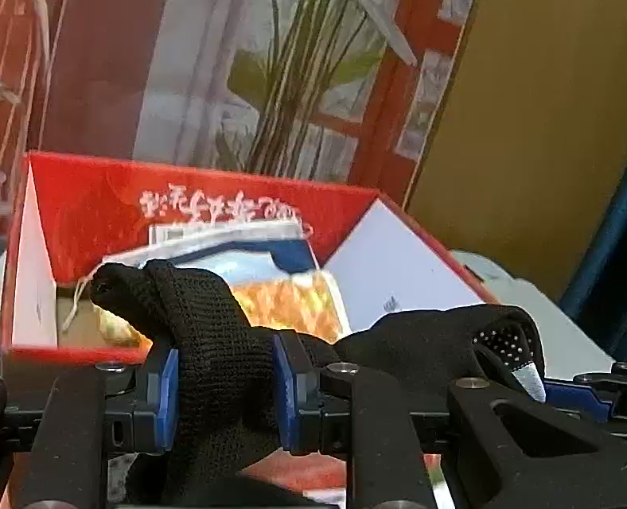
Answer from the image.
quick q: the spot at <192, 203> under 80 centimetres from the cam? -> Yes
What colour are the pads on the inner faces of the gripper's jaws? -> The pads are blue.
Are the camera and the surface at <285, 63> more than 30 centimetres apart? -> Yes
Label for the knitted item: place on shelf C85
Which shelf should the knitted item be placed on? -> Shelf C85
Quick one: depth of the surface at <93, 192>? -> Approximately 40.5 centimetres.
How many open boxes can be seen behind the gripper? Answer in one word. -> One
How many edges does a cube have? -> Twelve edges
Give the 3D distance separating the spot at <192, 203> and the surface at <60, 324>. -> They're about 13.5 centimetres apart.
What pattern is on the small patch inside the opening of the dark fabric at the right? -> Small white dots
